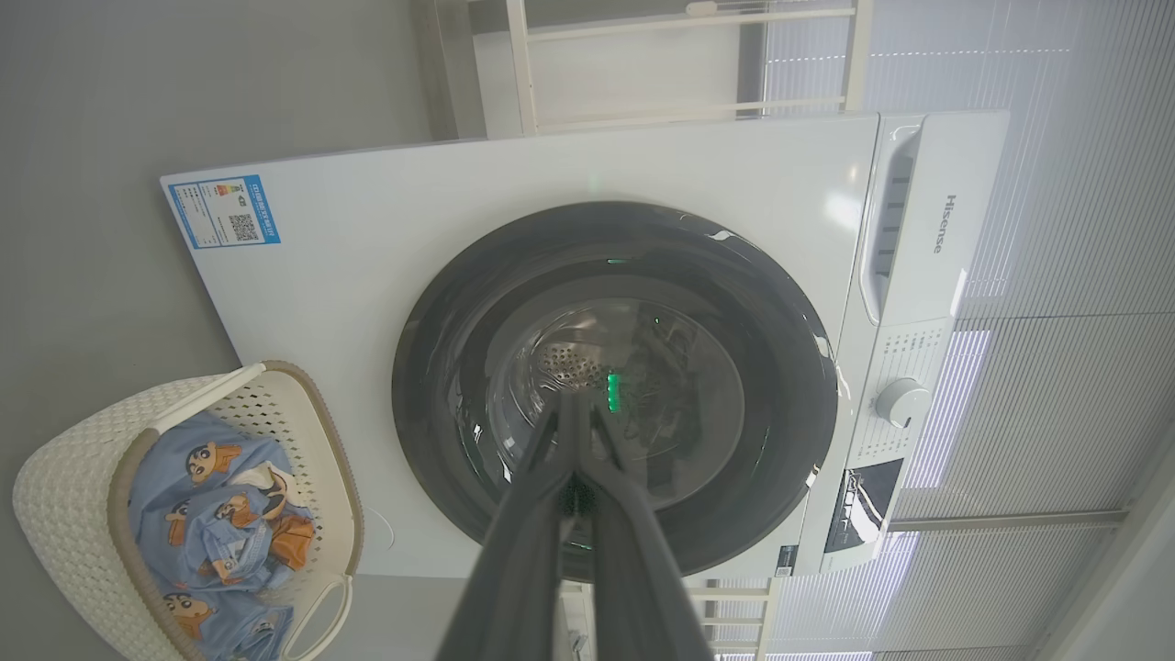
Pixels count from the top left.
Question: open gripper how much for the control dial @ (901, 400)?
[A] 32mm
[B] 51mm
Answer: [B] 51mm

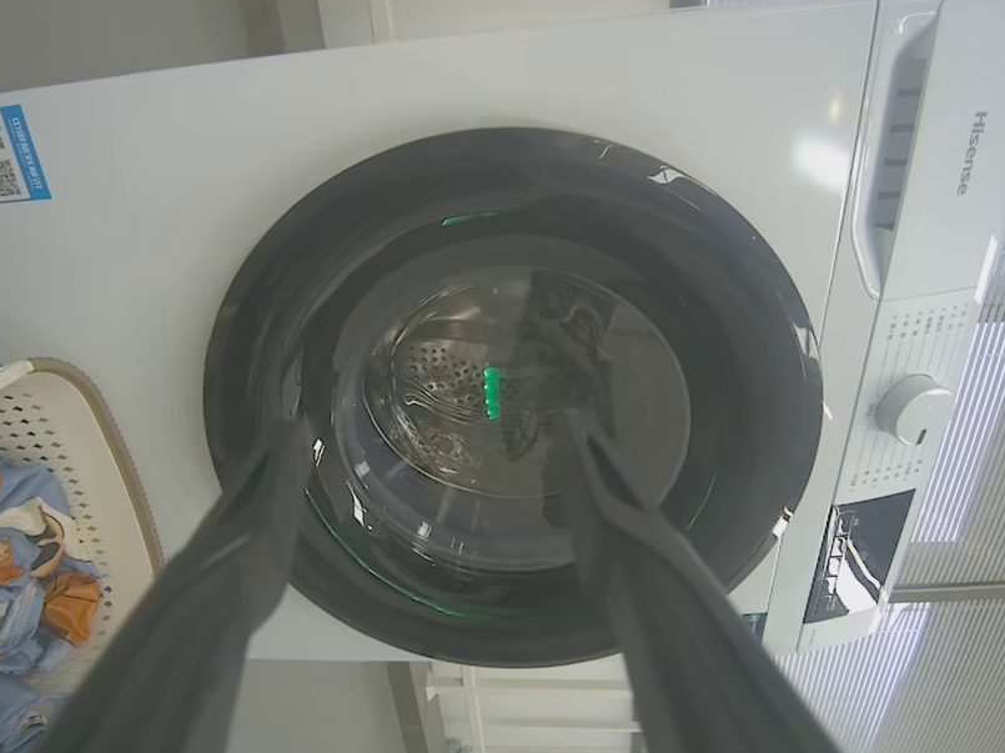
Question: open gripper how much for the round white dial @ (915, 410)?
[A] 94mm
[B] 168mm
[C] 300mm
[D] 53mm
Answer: [D] 53mm

